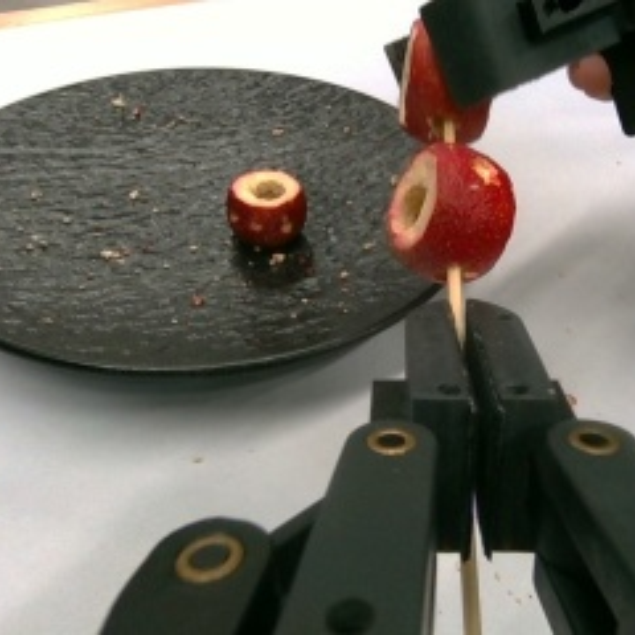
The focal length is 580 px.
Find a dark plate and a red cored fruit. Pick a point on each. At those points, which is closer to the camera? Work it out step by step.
Dark plate: at (67, 247), depth: about 20.4 cm
Red cored fruit: at (451, 210), depth: about 10.1 cm
Compare the depths: 10.1 < 20.4
Answer: red cored fruit
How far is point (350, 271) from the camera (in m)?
0.211
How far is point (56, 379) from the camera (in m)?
0.178
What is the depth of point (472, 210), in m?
0.101
